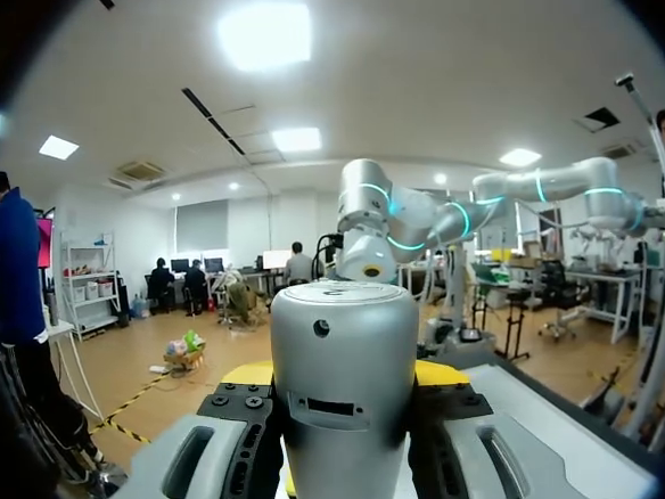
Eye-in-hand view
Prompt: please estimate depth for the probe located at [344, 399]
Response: 63 mm

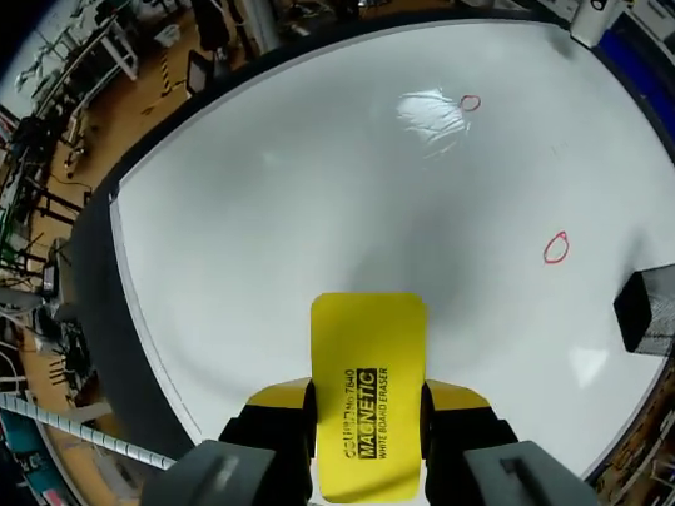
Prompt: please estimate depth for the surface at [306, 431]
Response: 72 mm

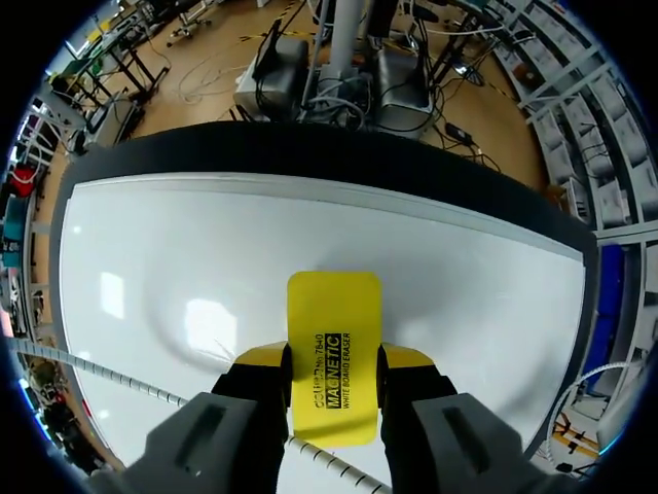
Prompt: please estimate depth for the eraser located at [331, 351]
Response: 94 mm

